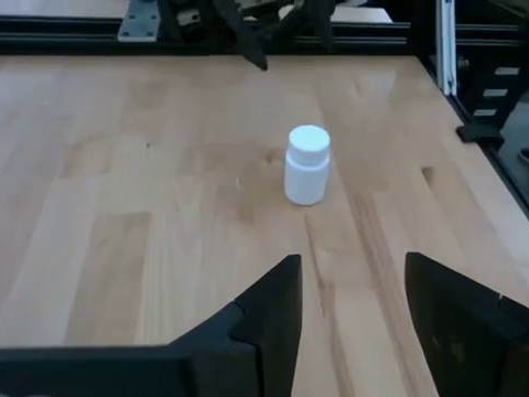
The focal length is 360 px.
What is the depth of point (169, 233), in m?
0.316
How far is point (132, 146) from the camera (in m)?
0.381
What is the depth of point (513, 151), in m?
1.760
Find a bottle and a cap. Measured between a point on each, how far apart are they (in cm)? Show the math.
Bottle: pixel (306, 161), depth ≈ 31.0 cm
Cap: pixel (309, 138), depth ≈ 31.1 cm
Gap in the image plane ≈ 2.0 cm
Depth gap = 31.1 - 31.0 = 0.1 cm
Total distance = √(gap in the image plane² + depth gap²) = √(2.0² + 0.1²) = 2.0 cm
